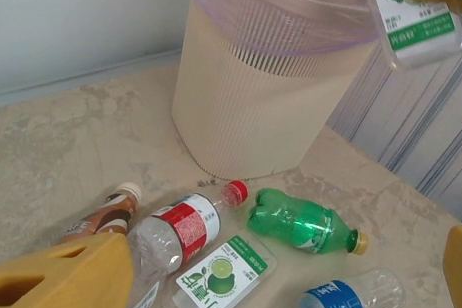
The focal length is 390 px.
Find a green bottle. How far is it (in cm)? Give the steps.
Position in the image: (301, 223)
Edges: (253, 207), (366, 245)
Span in pixels = √((366 − 253)² + (245 − 207)²) = 119 px
True span ≈ 15.8 cm
Depth = focal length × true span / span in pixels = 390 × 15.8 / 119 = 51.8 cm
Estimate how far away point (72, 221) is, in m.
0.439
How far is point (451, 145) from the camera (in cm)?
74.2
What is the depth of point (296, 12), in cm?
41.0
